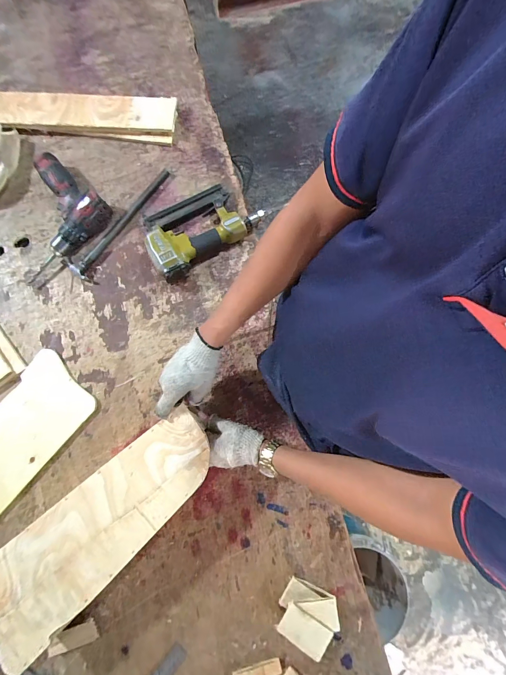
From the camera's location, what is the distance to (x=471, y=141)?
0.165 meters

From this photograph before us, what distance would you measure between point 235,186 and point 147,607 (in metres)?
0.824

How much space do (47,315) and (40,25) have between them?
2.473ft

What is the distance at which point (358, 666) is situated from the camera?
0.520 meters

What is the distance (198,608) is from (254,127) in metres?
1.783

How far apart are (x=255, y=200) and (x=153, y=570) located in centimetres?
140.4

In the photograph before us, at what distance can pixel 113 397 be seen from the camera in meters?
0.602

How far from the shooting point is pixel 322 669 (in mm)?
524

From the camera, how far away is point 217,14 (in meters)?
1.532

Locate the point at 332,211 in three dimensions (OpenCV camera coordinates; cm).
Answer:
(9.5, -15.1, 36.6)

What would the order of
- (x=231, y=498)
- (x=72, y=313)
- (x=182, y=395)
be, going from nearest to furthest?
1. (x=182, y=395)
2. (x=231, y=498)
3. (x=72, y=313)

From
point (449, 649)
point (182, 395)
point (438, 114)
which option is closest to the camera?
point (438, 114)

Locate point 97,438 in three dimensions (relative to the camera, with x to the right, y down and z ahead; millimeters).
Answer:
(-300, 194, 591)

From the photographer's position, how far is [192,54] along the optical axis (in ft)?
2.388

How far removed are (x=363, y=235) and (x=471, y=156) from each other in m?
0.131

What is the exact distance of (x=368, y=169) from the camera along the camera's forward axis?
26.9cm

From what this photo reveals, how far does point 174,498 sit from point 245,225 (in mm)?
512

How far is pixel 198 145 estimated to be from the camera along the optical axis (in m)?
0.688

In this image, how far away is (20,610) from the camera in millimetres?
453

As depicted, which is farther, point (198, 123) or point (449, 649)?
point (449, 649)

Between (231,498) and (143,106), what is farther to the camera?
(143,106)

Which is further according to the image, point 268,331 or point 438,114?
point 268,331

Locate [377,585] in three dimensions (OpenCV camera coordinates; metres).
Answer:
(0.427, 0.852, 1.053)
